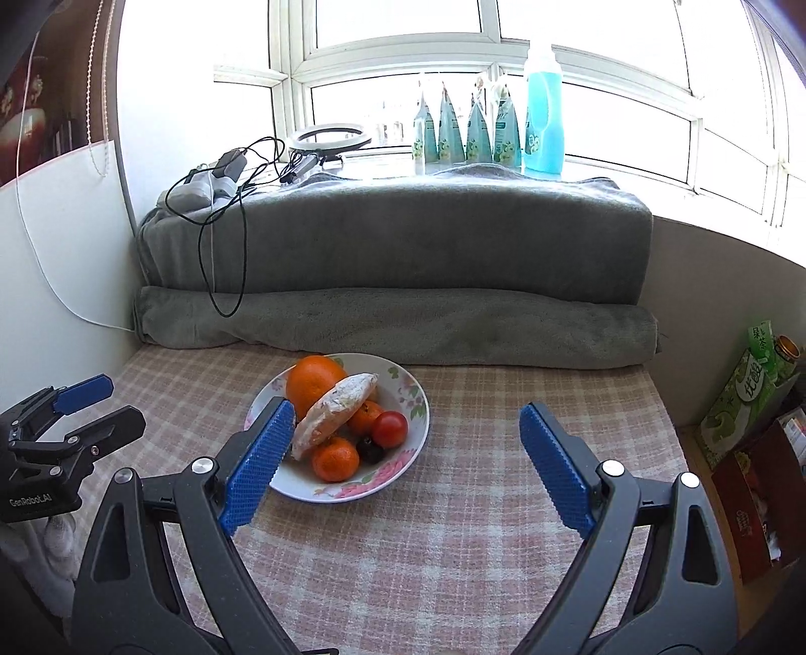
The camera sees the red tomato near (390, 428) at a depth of 250 mm.
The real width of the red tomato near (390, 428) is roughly 30 mm.
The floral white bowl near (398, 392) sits 311 mm from the camera.
